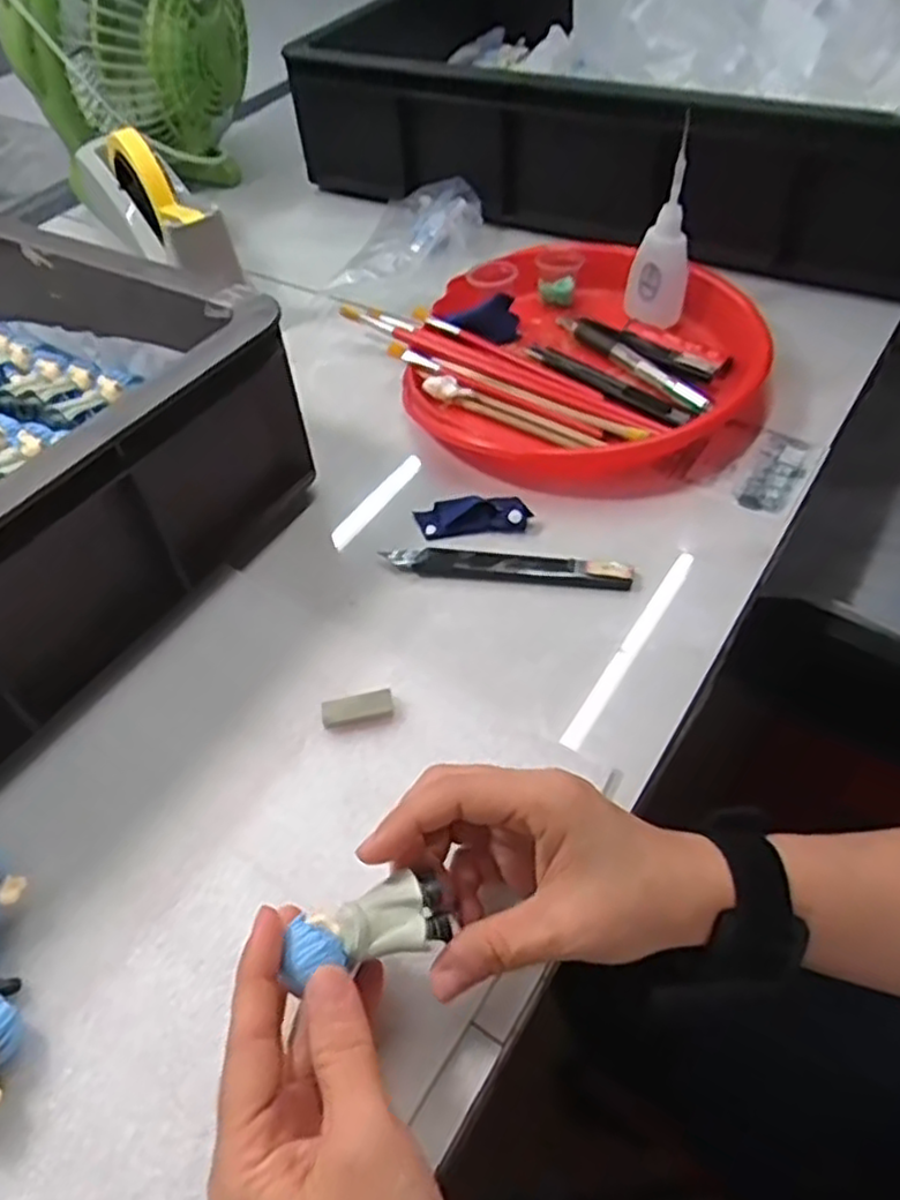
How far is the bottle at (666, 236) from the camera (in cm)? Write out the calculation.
Endpoints: (690, 113), (648, 326)
True size ≈ 15.6 cm
Size in the image = √((690 − 648)² + (326 − 113)²) = 217 px
Focal length ≈ 790 px
Depth = focal length × true size / size in the image = 790 × 15.6 / 217 = 56.8 cm
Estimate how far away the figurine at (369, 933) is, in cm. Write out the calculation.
Endpoints: (280, 975), (452, 913)
True size ≈ 6.5 cm
Size in the image = √((452 − 280)² + (975 − 913)²) = 183 px
Depth = focal length × true size / size in the image = 790 × 6.5 / 183 = 28.1 cm
